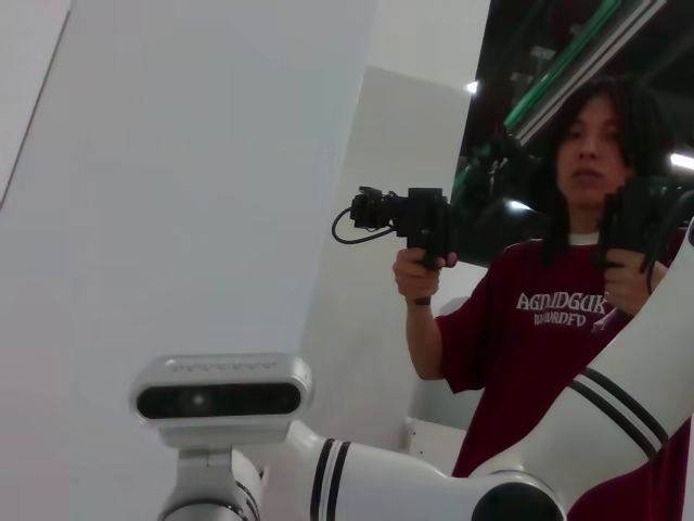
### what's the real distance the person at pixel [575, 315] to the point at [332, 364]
1.07m

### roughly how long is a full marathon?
about 42 kilometres

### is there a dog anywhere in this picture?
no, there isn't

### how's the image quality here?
it's a bit soft and grainy, with a dark background on the right.

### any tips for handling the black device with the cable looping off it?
hold the grip, don't snag the cable

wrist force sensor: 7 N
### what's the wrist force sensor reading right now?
the wrist force sensor reads 7 N.

